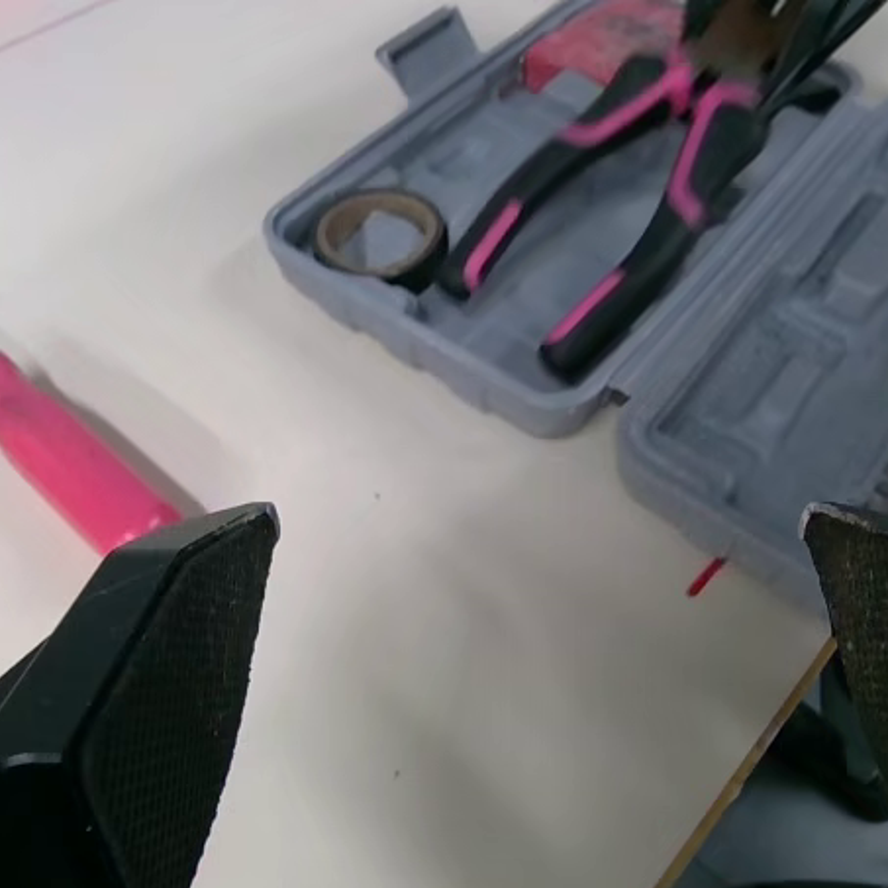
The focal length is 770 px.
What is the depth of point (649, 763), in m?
0.162
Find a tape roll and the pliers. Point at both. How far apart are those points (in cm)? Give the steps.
Tape roll: at (342, 220), depth ~ 24.6 cm
Pliers: at (747, 53), depth ~ 23.5 cm
Offset in the image plane ~ 13.7 cm
Depth offset = 24.6 - 23.5 = 1.1 cm
Total distance = sqrt(offset in the image plane**2 + depth offset**2) = sqrt(13.7**2 + 1.1**2) = 13.7 cm
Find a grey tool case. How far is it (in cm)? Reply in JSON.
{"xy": [777, 377], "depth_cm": 21.1}
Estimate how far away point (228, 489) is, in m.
0.199
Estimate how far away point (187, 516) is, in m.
0.195
